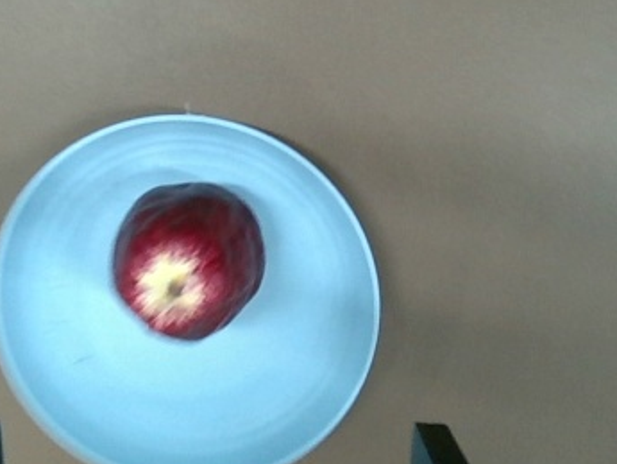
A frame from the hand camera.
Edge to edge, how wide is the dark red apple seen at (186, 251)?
0.069 m
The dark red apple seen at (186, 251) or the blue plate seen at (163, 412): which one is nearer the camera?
the dark red apple
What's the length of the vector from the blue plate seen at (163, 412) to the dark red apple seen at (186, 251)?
0.139 m
